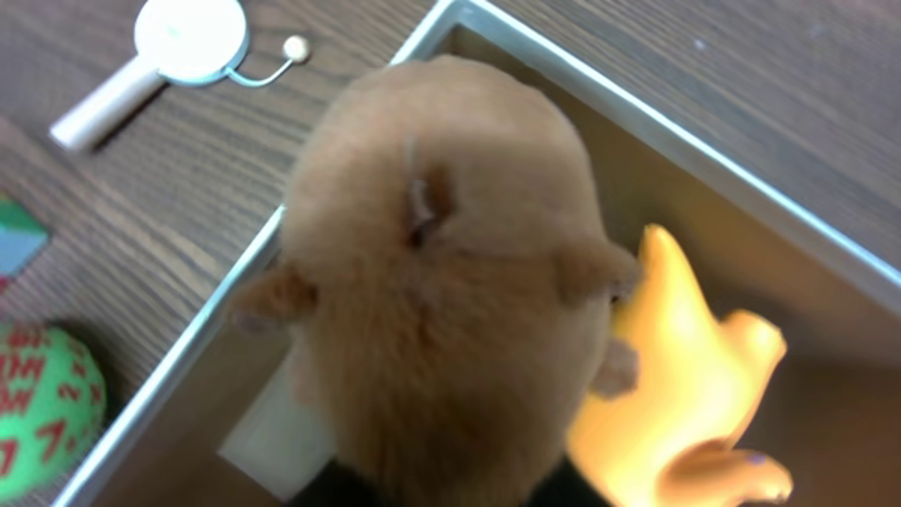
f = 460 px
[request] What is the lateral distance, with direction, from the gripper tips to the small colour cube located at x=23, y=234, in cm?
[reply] left: 18.9 cm
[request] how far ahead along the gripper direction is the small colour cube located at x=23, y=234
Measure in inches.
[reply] approx. 4.5 in
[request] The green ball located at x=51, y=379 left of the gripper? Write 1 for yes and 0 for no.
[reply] 1
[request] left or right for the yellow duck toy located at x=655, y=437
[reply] right
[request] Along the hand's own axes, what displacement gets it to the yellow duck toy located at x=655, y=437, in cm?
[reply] right: 6.6 cm, then down: 4.2 cm, then forward: 3.5 cm
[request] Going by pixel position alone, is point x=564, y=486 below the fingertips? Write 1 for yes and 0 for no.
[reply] 1
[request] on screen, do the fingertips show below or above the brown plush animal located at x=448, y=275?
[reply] below
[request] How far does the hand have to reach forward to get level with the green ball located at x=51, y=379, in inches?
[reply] approx. 2.4 in
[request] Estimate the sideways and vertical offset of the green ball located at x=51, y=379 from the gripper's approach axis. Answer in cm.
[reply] left: 14.9 cm, then down: 4.3 cm
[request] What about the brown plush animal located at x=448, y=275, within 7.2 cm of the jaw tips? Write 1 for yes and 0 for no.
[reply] 1
